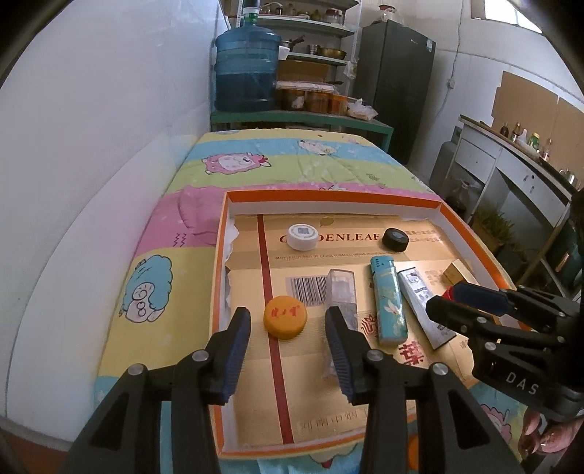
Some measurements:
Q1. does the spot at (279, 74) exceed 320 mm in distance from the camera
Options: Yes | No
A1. Yes

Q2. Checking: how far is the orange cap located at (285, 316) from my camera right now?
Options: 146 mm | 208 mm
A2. 146 mm

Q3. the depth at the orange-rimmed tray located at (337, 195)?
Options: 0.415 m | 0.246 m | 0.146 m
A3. 0.246 m

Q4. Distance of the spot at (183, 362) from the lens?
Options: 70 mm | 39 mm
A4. 70 mm

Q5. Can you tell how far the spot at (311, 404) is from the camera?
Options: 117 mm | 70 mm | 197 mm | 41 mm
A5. 117 mm

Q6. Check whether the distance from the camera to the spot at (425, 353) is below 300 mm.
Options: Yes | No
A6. Yes

